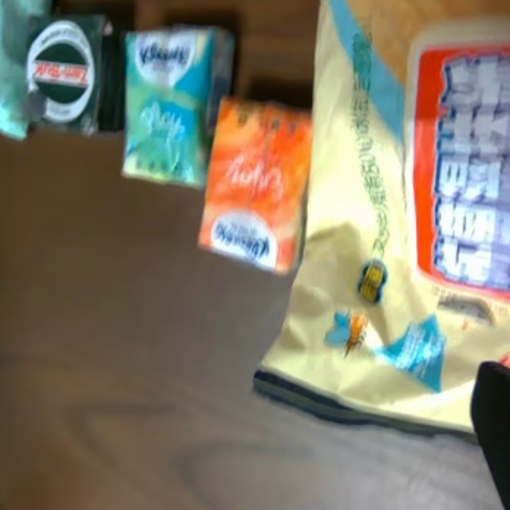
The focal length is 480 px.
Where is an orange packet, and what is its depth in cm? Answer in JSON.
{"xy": [260, 159], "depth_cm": 21.0}
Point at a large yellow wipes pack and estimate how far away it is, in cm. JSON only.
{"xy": [488, 78], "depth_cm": 14.3}
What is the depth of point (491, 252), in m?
0.154
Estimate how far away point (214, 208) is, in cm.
22.6
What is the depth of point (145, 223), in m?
0.288
